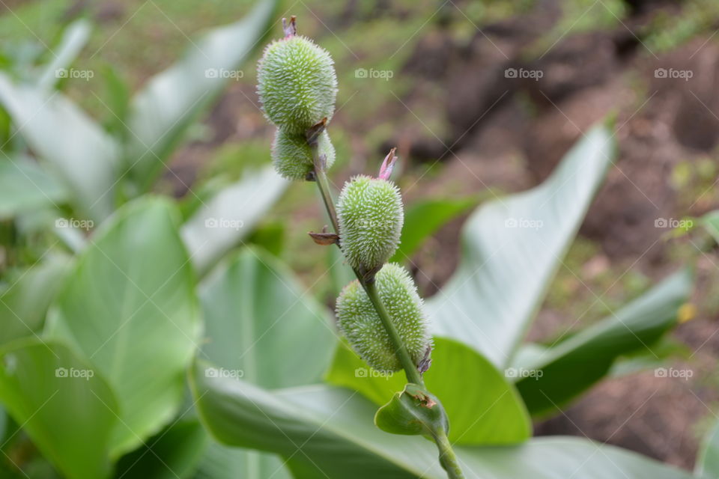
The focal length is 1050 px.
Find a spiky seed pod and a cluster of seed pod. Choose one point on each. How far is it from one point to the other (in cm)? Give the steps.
Spiky seed pod: at (372, 326), depth ≈ 30.9 cm
Cluster of seed pod: at (356, 207), depth ≈ 29.7 cm
Offset across the image ≈ 3.5 cm
Depth offset = 30.9 − 29.7 = 1.2 cm
Total distance = √(offset across the image² + depth offset²) = √(3.5² + 1.2²) = 3.7 cm
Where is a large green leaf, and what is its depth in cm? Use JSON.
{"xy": [135, 315], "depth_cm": 61.3}
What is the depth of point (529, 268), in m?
0.660
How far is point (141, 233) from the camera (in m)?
0.642
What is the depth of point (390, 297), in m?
0.306
